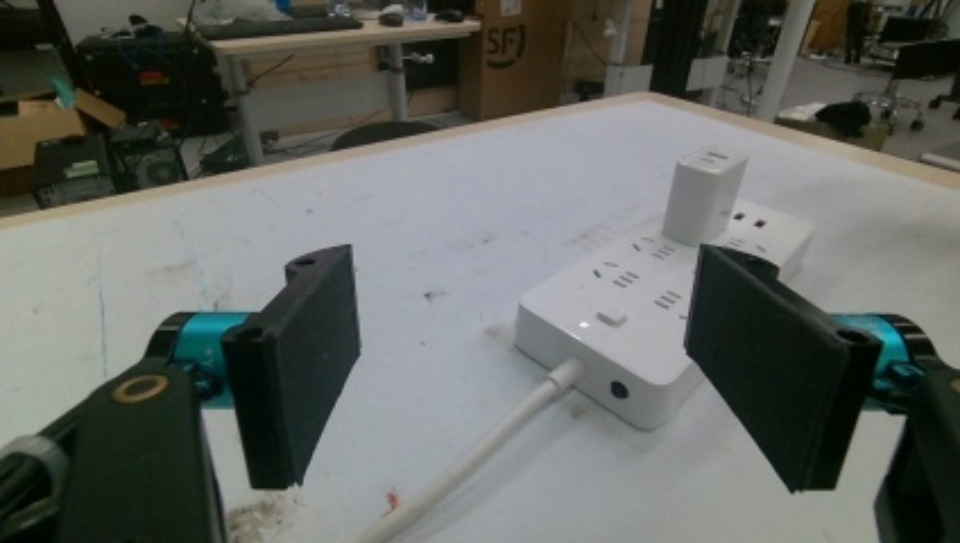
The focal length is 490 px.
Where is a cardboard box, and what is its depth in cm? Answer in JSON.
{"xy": [510, 55], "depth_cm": 258.5}
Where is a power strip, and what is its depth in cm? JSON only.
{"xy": [601, 315], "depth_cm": 24.4}
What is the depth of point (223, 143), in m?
2.378
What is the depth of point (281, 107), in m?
1.770
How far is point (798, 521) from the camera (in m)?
0.190
